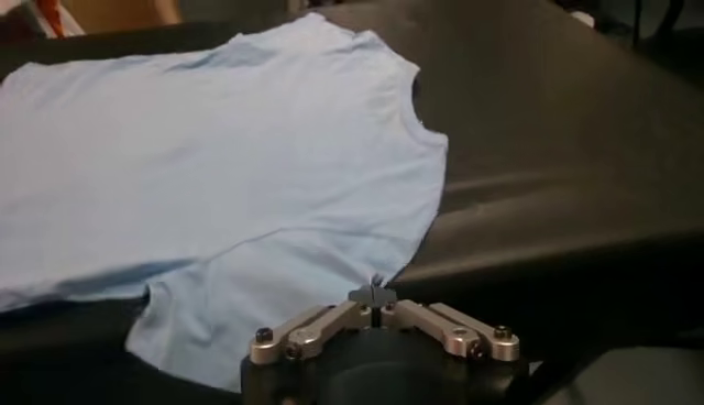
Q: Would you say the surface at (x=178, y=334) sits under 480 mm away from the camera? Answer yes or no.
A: Yes
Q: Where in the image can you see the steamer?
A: The camera can't see the steamer from here.
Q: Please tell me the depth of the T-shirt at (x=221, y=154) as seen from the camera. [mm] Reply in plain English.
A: The camera sees the T-shirt at (x=221, y=154) at a depth of 379 mm.
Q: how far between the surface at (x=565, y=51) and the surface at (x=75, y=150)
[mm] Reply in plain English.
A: Between the surface at (x=565, y=51) and the surface at (x=75, y=150), the distance is 628 mm.
